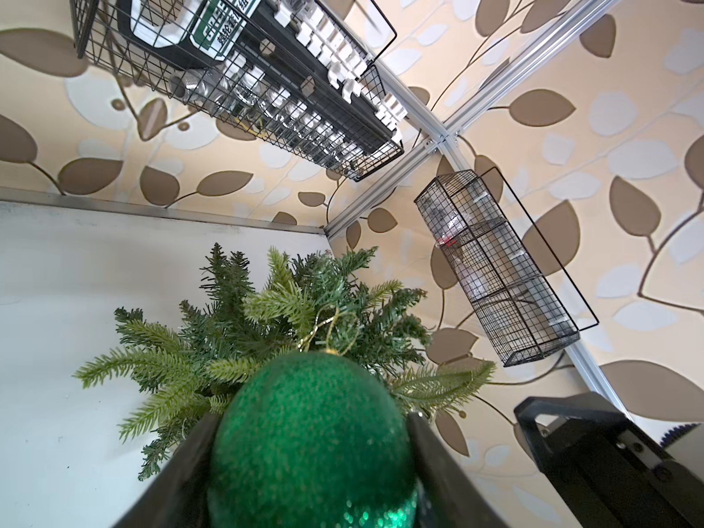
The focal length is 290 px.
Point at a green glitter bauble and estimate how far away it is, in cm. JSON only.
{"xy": [312, 463], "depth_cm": 6.4}
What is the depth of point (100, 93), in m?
0.38
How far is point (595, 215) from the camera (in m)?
0.56
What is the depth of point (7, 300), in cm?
36.6
